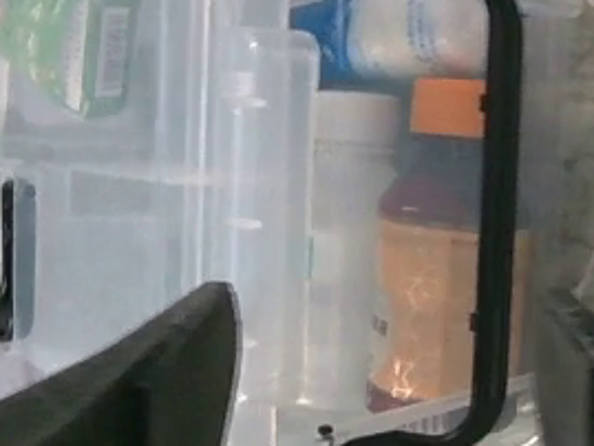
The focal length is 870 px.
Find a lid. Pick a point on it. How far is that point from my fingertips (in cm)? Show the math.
Where the fingertips would meet: pixel (400, 295), depth ≈ 14.9 cm
Lid: pixel (442, 102), depth ≈ 24.0 cm
Forward = object depth - fingertip depth = 24.0 - 14.9 = 9.1 cm
Right of the fingertips ≈ 1.0 cm
Down from the fingertips ≈ -4.3 cm
Total distance = sqrt(forward^2 + right^2 + down^2) = sqrt(9.1^2 + 1.0^2 + (-4.3)^2) = 10.1 cm
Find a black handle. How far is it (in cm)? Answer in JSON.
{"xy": [506, 27], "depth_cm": 17.9}
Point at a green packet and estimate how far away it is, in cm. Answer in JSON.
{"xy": [56, 20], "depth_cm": 19.8}
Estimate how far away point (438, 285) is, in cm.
24.1
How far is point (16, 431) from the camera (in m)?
0.084
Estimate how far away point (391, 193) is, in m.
0.247
